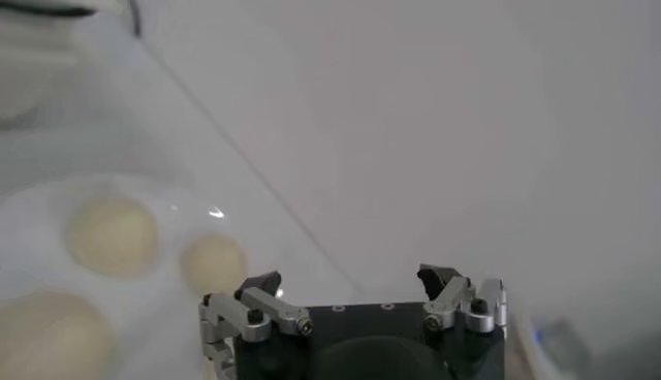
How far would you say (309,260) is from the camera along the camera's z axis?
0.604 metres

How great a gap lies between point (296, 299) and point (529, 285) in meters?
0.381

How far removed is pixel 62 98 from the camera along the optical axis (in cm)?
42.7

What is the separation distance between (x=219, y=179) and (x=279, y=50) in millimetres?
239

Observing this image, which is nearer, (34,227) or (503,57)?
(34,227)

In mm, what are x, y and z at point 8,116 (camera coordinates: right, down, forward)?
(-337, -83, 350)

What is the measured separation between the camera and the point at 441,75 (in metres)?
0.514

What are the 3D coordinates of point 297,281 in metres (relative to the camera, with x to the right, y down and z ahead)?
(-0.057, 0.135, 0.544)

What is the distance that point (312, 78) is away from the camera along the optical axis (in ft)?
1.870

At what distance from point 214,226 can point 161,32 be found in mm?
404

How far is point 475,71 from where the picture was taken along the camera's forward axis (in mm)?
499

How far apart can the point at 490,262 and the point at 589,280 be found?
0.479ft

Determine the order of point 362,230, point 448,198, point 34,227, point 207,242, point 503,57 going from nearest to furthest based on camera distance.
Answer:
point 34,227
point 207,242
point 503,57
point 448,198
point 362,230

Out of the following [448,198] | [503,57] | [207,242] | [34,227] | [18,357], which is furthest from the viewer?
[448,198]

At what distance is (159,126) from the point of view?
0.537 m

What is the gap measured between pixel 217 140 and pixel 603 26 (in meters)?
0.617

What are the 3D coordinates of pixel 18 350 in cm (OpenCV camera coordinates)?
(-20.7, 10.1, 22.2)

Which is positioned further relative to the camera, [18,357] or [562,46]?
[562,46]

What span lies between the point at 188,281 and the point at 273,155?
306mm

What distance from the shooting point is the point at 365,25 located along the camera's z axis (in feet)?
1.720

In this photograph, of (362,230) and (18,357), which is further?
(362,230)

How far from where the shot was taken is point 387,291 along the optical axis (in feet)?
2.095

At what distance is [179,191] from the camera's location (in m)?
0.457
